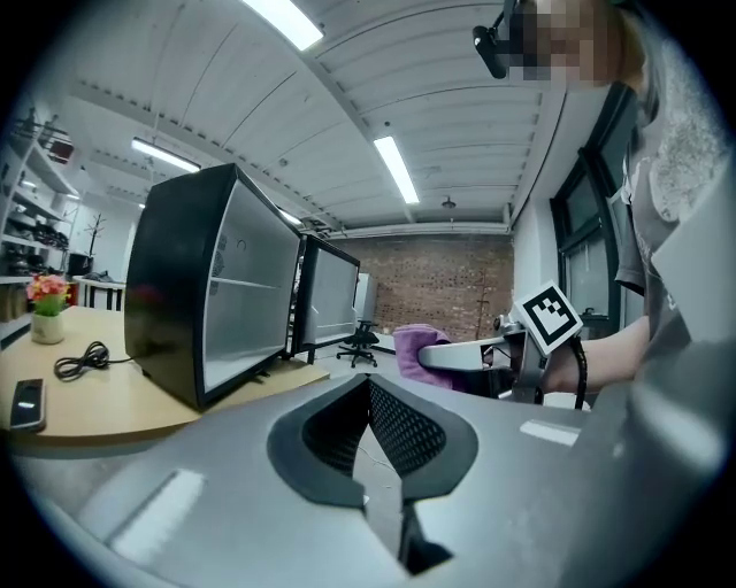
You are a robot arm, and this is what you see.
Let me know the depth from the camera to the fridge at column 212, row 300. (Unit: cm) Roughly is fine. Around 41 centimeters.
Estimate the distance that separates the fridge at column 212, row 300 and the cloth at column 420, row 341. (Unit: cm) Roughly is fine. Estimated: 56 centimeters.
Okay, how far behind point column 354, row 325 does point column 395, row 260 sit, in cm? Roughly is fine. That's about 274 centimeters.
